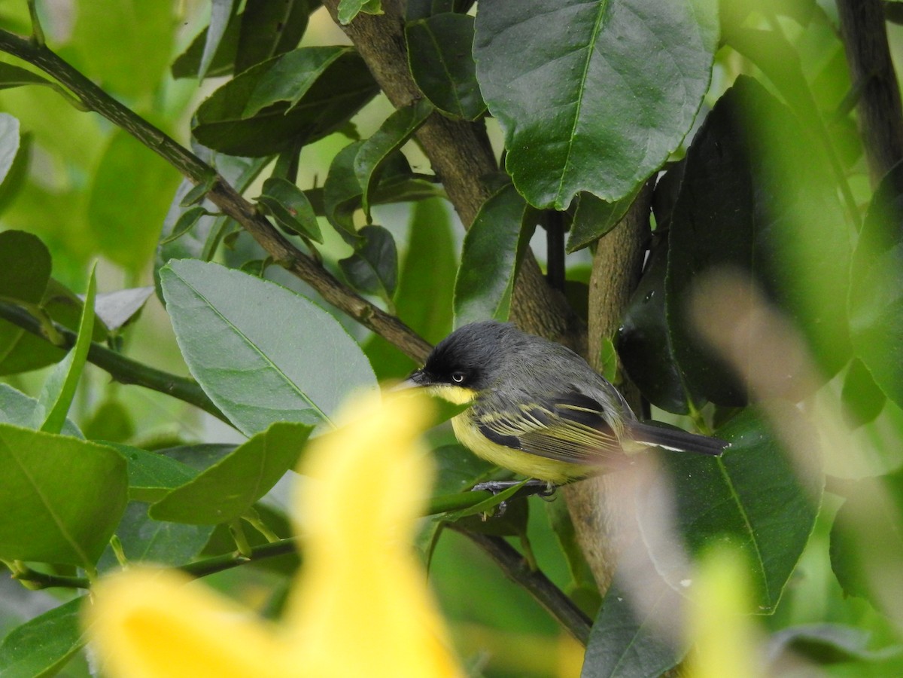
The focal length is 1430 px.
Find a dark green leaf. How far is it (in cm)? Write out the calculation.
Position in the image: (758, 234)
Endpoints: (744, 402), (752, 80)
Size in pixels = √((752 − 744)² + (402 − 80)²) = 322 px
Real size ≈ 10.1 cm
Depth = focal length × real size / size in pixels = 1430 × 10.1 / 322 = 44.9 cm
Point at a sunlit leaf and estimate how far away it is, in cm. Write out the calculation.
Position in the image: (261, 346)
Endpoints: (162, 283), (342, 398)
Size in pixels = √((342 − 162)² + (398 − 283)²) = 214 px
Real size ≈ 6.1 cm
Depth = focal length × real size / size in pixels = 1430 × 6.1 / 214 = 40.8 cm
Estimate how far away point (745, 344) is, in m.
0.458
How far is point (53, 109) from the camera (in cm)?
61.4
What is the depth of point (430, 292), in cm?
59.0
